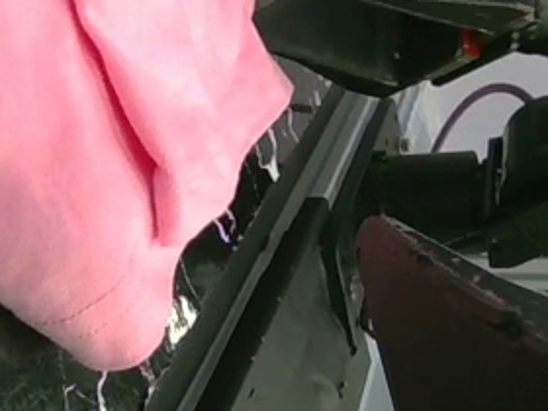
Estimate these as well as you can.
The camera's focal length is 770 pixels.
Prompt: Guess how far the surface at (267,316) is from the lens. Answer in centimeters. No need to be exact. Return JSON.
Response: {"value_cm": 34}

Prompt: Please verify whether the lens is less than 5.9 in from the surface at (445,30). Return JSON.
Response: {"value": false}

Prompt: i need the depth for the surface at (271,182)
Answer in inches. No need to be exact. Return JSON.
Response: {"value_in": 14}

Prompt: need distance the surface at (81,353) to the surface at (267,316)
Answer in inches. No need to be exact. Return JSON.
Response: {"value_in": 6}

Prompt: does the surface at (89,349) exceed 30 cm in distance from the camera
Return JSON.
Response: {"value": false}

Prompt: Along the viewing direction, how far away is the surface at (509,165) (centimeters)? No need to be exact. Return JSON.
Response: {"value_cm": 43}

